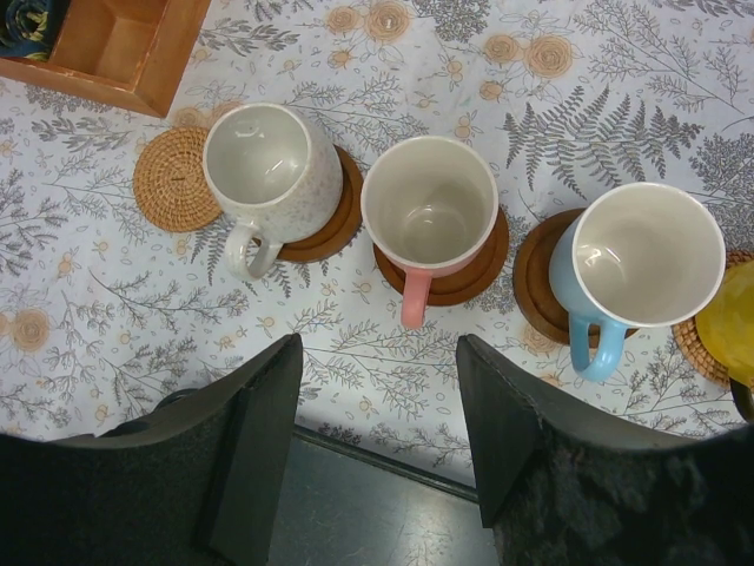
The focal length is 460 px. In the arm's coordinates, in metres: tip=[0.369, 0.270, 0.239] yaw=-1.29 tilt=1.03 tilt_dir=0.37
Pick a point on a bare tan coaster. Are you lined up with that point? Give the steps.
Bare tan coaster: pixel (177, 201)
Where the gripper would land if it went straight down: (420, 354)
Error right in the picture ≈ -0.216 m
Error up in the picture ≈ 0.135 m
Picture right, in the arm's axes = (cos(yaw), sin(yaw)) = (cos(-1.29), sin(-1.29)) = (0.277, -0.961)
Picture up, in the arm's axes = (-sin(yaw), cos(yaw)) = (0.961, 0.277)
Move = error right * picture right + error up * picture up = -0.216 * (0.277, -0.961) + 0.135 * (0.961, 0.277) = (0.070, 0.245) m
Goal = tip + move = (0.369, 0.270) + (0.070, 0.245) = (0.439, 0.515) m
Distance to move = sqrt(0.070^2 + 0.245^2) = 0.255 m
Lined up (within 0.02 m)? 0.255 >= 0.02, so no
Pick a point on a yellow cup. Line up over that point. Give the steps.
Yellow cup: pixel (726, 318)
Where the gripper would land if it went straight down: (420, 354)
Error right in the picture ≈ 0.207 m
Error up in the picture ≈ 0.022 m
Picture right, in the arm's axes = (cos(yaw), sin(yaw)) = (cos(-1.29), sin(-1.29)) = (0.277, -0.961)
Picture up, in the arm's axes = (-sin(yaw), cos(yaw)) = (0.961, 0.277)
Move = error right * picture right + error up * picture up = 0.207 * (0.277, -0.961) + 0.022 * (0.961, 0.277) = (0.078, -0.193) m
Goal = tip + move = (0.369, 0.270) + (0.078, -0.193) = (0.447, 0.077) m
Distance to move = sqrt(0.078^2 + (-0.193)^2) = 0.208 m
Already lined up (within 0.02 m)? 0.208 >= 0.02, so no
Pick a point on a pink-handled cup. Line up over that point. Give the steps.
Pink-handled cup: pixel (430, 205)
Where the gripper would land if it went straight down: (420, 354)
Error right in the picture ≈ 0.010 m
Error up in the picture ≈ 0.120 m
Picture right, in the arm's axes = (cos(yaw), sin(yaw)) = (cos(-1.29), sin(-1.29)) = (0.277, -0.961)
Picture up, in the arm's axes = (-sin(yaw), cos(yaw)) = (0.961, 0.277)
Move = error right * picture right + error up * picture up = 0.010 * (0.277, -0.961) + 0.120 * (0.961, 0.277) = (0.118, 0.024) m
Goal = tip + move = (0.369, 0.270) + (0.118, 0.024) = (0.487, 0.294) m
Distance to move = sqrt(0.118^2 + 0.024^2) = 0.120 m
Already lined up (within 0.02 m)? 0.120 >= 0.02, so no
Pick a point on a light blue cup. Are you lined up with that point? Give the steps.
Light blue cup: pixel (640, 262)
Where the gripper would land if it went straight down: (420, 354)
Error right in the picture ≈ 0.159 m
Error up in the picture ≈ 0.064 m
Picture right, in the arm's axes = (cos(yaw), sin(yaw)) = (cos(-1.29), sin(-1.29)) = (0.277, -0.961)
Picture up, in the arm's axes = (-sin(yaw), cos(yaw)) = (0.961, 0.277)
Move = error right * picture right + error up * picture up = 0.159 * (0.277, -0.961) + 0.064 * (0.961, 0.277) = (0.106, -0.135) m
Goal = tip + move = (0.369, 0.270) + (0.106, -0.135) = (0.475, 0.135) m
Distance to move = sqrt(0.106^2 + (-0.135)^2) = 0.172 m
Lined up (within 0.02 m)? 0.172 >= 0.02, so no
